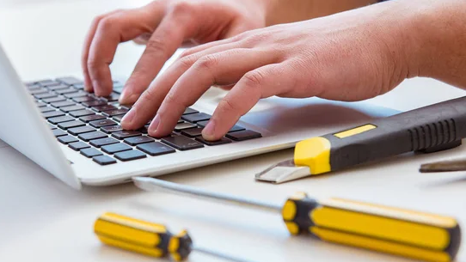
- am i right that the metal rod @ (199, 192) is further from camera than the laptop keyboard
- No
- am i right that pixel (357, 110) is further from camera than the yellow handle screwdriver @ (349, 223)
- Yes
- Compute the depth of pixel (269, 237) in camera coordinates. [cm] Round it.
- 67cm
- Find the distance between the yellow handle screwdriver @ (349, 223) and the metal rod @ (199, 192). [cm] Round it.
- 11cm
